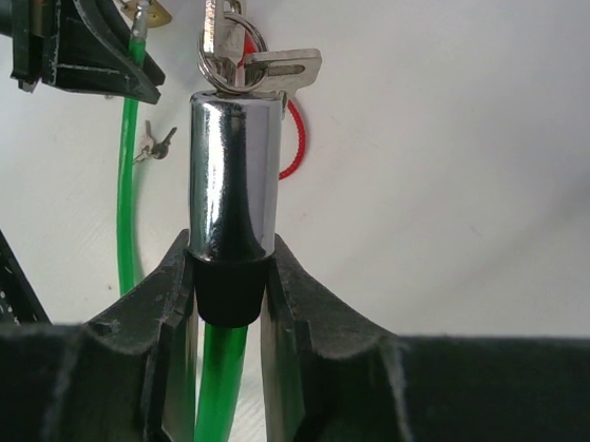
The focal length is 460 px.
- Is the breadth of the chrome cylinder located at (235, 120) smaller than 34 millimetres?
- Yep.
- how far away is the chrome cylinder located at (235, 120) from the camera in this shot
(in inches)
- 4.0 inches.
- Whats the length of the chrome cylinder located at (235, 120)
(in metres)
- 0.039 metres.
